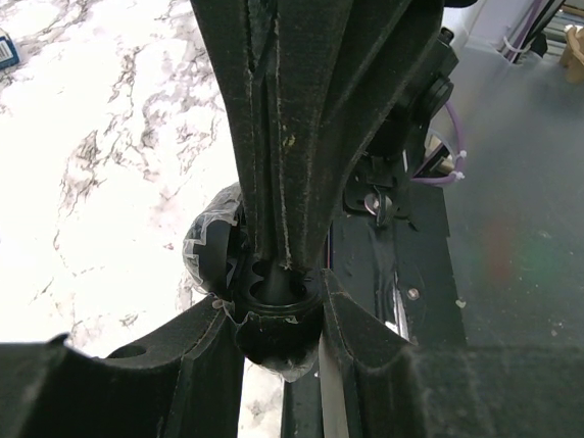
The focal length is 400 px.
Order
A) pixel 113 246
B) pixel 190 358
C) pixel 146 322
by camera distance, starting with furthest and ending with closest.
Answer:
pixel 113 246, pixel 146 322, pixel 190 358

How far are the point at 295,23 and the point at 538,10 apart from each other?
2.233 feet

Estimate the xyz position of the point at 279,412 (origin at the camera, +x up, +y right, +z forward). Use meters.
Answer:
(-0.142, -0.009, 0.288)

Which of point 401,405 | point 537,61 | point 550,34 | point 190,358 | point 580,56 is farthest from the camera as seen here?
point 550,34

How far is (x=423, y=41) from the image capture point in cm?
10.7

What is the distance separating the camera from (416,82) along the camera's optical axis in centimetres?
33.4

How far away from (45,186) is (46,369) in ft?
1.23

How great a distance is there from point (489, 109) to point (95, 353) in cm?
54.9

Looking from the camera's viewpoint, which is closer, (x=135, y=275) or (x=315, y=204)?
(x=315, y=204)

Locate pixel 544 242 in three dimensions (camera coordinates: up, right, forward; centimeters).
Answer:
(-2.6, 27.8, 43.0)

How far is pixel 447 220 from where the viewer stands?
420 millimetres

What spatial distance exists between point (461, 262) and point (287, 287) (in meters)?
0.34

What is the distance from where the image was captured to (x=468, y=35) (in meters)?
0.32

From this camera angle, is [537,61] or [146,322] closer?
[146,322]

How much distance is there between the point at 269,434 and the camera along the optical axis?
27.8 centimetres

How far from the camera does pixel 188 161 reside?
40.0 centimetres

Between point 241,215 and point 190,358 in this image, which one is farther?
point 241,215

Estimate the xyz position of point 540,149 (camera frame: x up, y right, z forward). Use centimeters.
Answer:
(9.1, 32.9, 51.9)

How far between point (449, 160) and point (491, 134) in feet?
0.31

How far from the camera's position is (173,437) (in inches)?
2.46

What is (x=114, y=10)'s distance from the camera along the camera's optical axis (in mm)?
512

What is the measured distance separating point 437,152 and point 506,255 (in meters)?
0.14

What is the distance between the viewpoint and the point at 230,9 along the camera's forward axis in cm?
7.2
